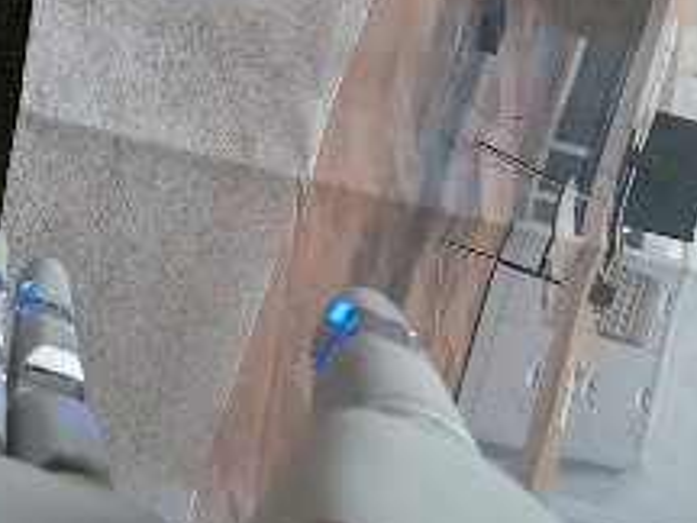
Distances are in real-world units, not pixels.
Q: What distance separates the point at (56, 208) from the point at (88, 347)?
A: 85 millimetres
Q: Checking: how far is the point at (340, 159) from my camera right now?
A: 499 millimetres
Q: What's the camera depth reading for the point at (204, 405)?
A: 469 millimetres
Q: In three-dimensional space, how far apart are the point at (204, 405) and the point at (417, 179)?
A: 200 millimetres
